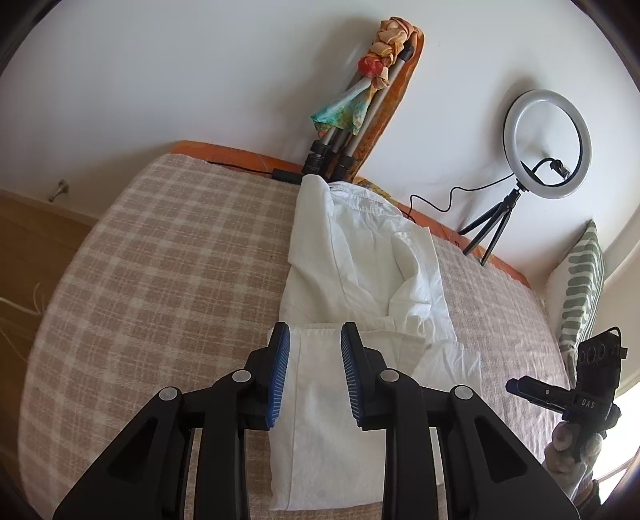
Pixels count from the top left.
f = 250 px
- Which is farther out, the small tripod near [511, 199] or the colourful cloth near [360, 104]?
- The small tripod, by depth.
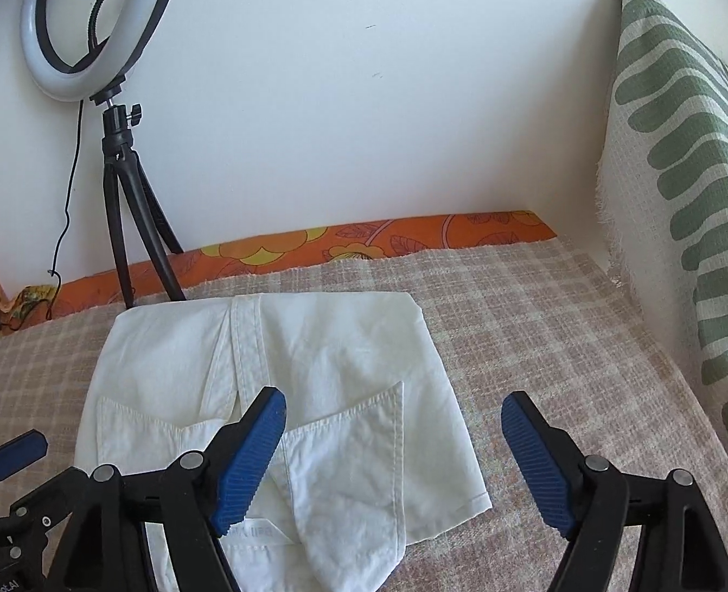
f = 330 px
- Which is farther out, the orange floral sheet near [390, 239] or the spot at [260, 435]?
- The orange floral sheet near [390, 239], by depth.
